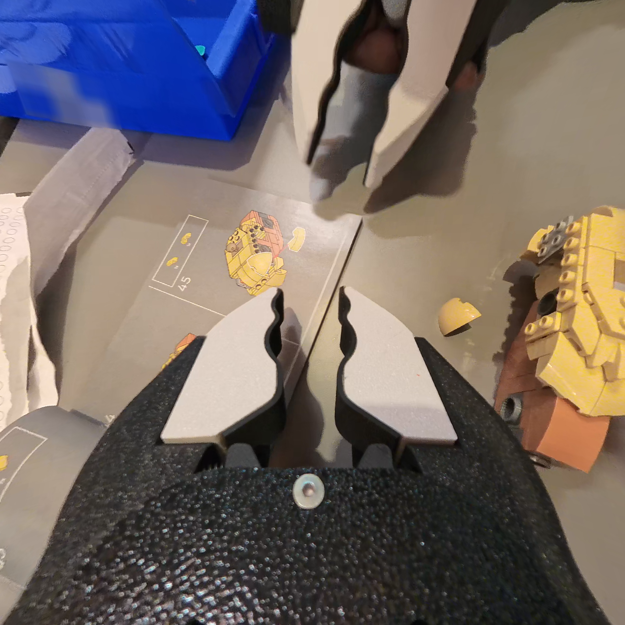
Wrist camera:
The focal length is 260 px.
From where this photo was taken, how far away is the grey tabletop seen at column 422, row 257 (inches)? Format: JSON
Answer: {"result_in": 6.4}
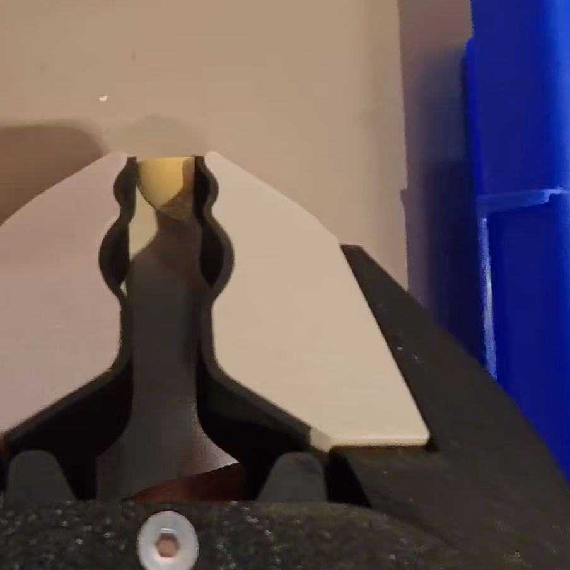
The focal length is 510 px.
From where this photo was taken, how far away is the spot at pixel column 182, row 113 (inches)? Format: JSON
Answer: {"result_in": 5.6}
